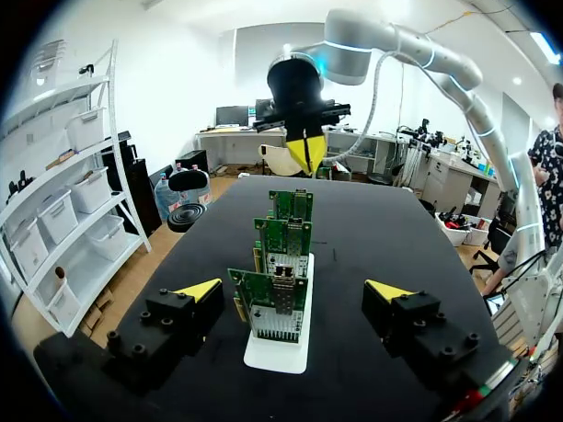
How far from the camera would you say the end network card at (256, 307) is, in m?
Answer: The depth is 0.166 m.
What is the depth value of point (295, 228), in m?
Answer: Somewhere near 0.201 m.
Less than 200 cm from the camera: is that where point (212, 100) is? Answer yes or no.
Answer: No
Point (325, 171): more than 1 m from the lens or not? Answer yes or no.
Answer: Yes
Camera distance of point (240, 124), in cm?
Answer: I'd estimate 289.3 cm.
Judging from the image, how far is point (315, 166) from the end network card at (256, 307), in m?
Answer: About 0.157 m apart.
